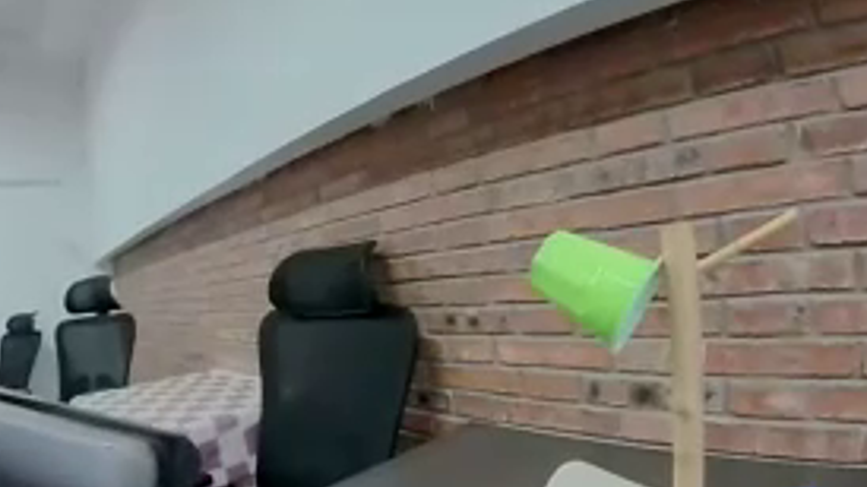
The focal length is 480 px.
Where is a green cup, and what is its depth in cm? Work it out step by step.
Position in the image: (590, 283)
Opposite edges: (535, 251), (644, 310)
Apparent size = √((644 − 535)² + (310 − 251)²) = 124 px
True size ≈ 8.5 cm
Distance from the camera = focal length × true size ÷ apparent size = 480 × 8.5 ÷ 124 = 32.9 cm
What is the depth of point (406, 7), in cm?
84.9
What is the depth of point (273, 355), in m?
1.232
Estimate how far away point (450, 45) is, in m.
0.782
